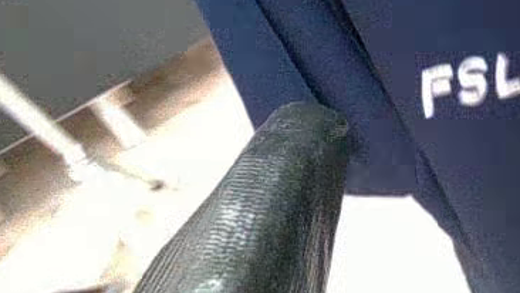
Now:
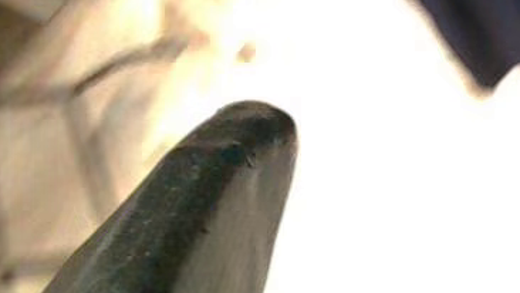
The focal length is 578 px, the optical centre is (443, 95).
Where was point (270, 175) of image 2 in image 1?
on the gripper
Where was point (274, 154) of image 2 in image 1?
on the gripper
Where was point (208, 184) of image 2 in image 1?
on the gripper
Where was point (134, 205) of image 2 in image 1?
on the gripper
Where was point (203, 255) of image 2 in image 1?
on the gripper
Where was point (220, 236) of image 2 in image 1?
on the gripper
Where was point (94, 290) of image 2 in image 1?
on the gripper
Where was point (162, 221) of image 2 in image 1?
on the gripper
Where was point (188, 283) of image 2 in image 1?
on the gripper
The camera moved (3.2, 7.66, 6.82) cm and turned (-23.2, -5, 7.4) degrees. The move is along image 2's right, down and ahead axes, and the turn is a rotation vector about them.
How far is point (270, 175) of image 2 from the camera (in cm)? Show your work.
Match in image 1: it moves with the camera, so can't triangulate
Depth by eye ≈ 8.6 cm
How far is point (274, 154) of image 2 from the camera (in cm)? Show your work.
Match in image 1: it moves with the camera, so can't triangulate
Depth by eye ≈ 8.7 cm
